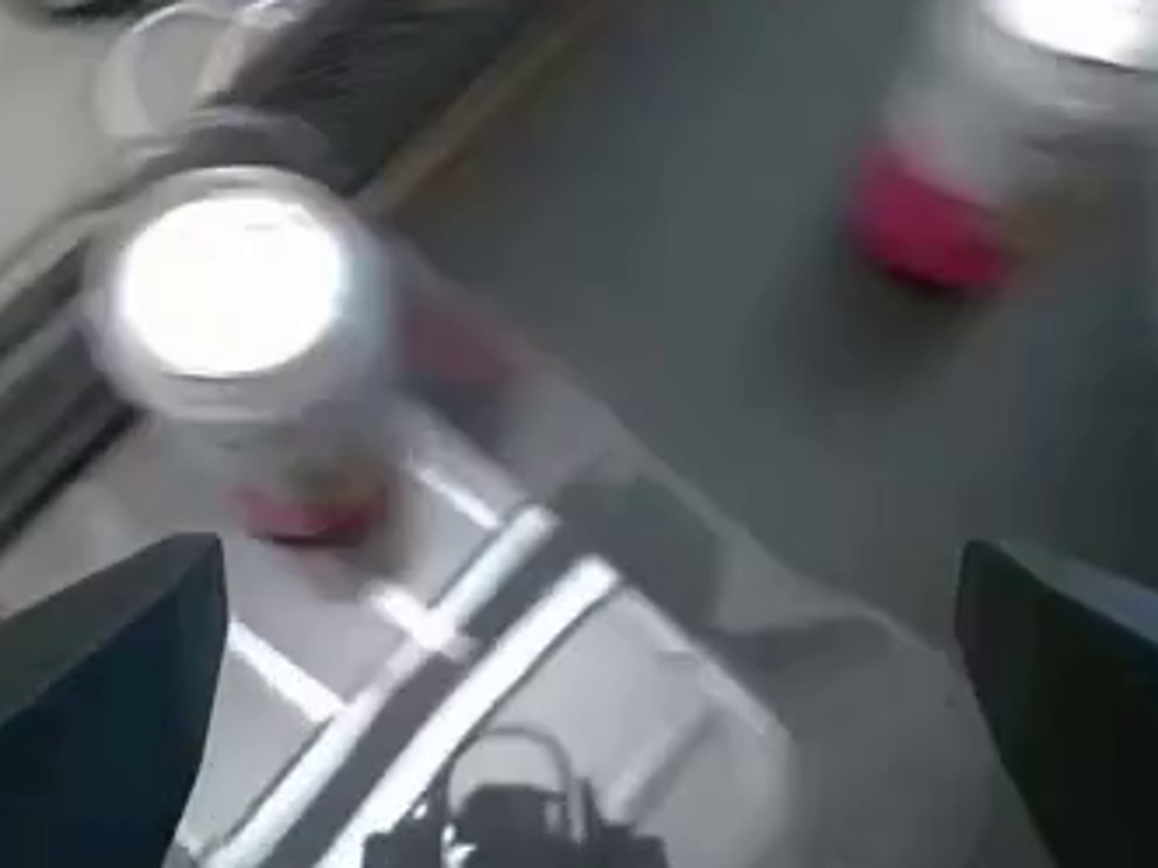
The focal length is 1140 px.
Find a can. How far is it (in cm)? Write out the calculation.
Location: (243, 295)
Edges: (177, 432), (377, 247)
Size in the image = √((377 - 177)² + (432 - 247)²) = 272 px
True size ≈ 6.6 cm
Distance from the camera = focal length × true size / size in the image = 1140 × 6.6 / 272 = 27.7 cm
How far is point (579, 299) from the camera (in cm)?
38.9
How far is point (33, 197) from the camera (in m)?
1.367
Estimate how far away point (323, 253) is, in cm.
26.7
